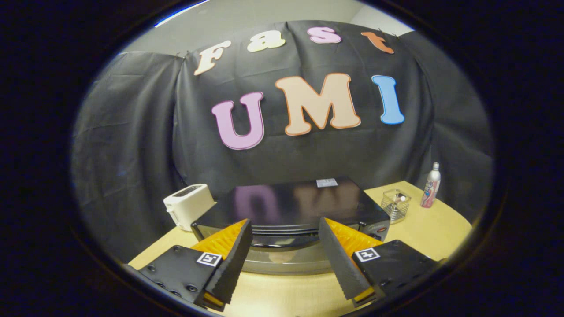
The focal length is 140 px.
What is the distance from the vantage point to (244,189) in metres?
0.365

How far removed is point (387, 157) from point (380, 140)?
10.8 centimetres

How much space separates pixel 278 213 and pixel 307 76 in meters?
0.662

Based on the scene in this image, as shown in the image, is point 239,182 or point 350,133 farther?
point 239,182

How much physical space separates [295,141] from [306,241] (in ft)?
1.734

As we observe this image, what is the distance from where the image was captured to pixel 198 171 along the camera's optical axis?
0.767m

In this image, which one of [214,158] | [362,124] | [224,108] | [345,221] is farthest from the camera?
[214,158]

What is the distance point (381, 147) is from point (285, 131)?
1.546 ft

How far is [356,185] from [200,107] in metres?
0.867

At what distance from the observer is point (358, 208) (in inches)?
7.81

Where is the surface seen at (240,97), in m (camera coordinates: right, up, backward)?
(-0.227, 0.384, -0.627)

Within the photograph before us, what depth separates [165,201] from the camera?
14.46 inches

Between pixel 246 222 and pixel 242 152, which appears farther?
pixel 242 152

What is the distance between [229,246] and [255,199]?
214mm

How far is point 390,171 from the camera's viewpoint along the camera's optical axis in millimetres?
603

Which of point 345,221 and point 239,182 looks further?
point 239,182

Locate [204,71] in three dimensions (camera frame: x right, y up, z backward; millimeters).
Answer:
(-520, 677, -619)

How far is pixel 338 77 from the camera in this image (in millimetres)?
527

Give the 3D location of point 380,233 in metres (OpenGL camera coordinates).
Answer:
(0.140, -0.117, -0.154)

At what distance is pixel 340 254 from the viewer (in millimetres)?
73

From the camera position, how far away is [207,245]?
0.079m

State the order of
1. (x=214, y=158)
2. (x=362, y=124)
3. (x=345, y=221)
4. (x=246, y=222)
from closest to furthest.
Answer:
(x=246, y=222) → (x=345, y=221) → (x=362, y=124) → (x=214, y=158)

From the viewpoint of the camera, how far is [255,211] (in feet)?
0.787
